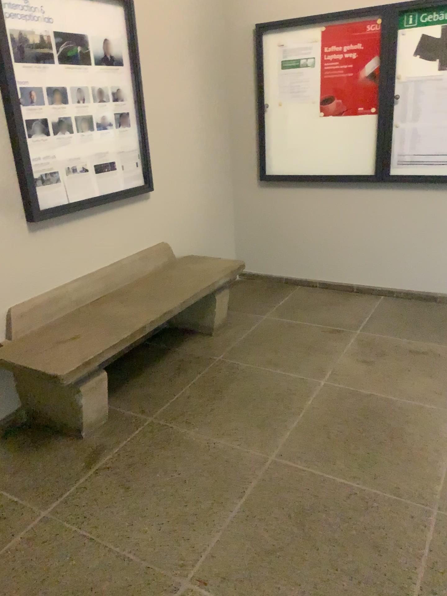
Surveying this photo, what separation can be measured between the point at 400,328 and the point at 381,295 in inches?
22.5

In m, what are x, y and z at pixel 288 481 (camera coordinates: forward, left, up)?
(2.04, -0.27, -0.79)

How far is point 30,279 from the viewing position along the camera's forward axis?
101 inches

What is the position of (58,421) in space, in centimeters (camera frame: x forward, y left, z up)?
(248, 83, -65)

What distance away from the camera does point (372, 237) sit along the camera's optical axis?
375 cm

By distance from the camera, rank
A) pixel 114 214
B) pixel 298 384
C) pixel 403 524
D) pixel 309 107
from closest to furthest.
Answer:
pixel 403 524 < pixel 298 384 < pixel 114 214 < pixel 309 107

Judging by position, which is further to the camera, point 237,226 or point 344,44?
point 237,226

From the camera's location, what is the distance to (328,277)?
159 inches

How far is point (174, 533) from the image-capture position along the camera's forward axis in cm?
183

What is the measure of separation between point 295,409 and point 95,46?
224 cm

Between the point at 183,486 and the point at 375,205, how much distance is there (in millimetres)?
2522

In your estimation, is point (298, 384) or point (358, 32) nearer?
point (298, 384)

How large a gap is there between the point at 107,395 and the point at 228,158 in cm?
230

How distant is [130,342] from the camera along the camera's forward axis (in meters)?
2.48

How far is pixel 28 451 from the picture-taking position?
2.35m

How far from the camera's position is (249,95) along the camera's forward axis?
12.7ft

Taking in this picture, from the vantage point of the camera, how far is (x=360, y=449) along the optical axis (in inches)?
86.3

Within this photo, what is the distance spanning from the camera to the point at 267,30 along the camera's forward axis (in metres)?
3.63

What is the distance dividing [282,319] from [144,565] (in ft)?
6.92

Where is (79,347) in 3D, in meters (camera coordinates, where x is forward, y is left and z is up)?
(2.33, 0.68, -0.26)

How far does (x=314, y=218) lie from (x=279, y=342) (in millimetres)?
1213

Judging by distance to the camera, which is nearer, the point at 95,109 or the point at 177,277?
the point at 95,109

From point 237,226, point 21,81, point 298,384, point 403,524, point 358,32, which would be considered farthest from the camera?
point 237,226
